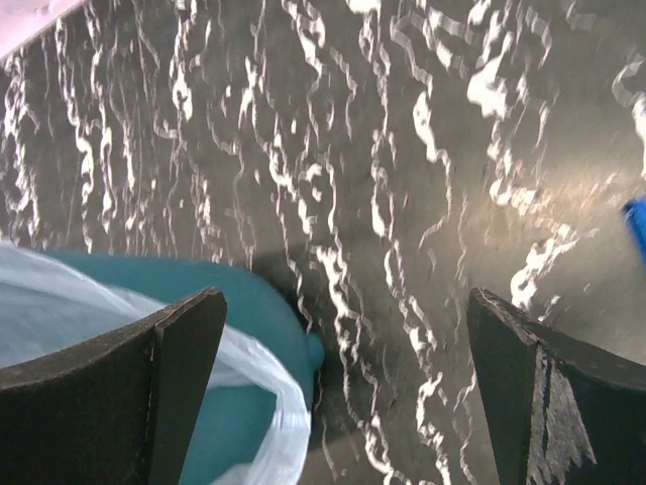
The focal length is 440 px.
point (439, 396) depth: 33.4 centimetres
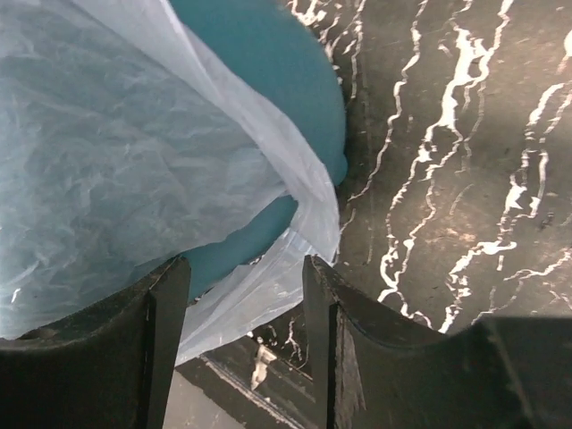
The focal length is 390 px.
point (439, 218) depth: 29.8 centimetres
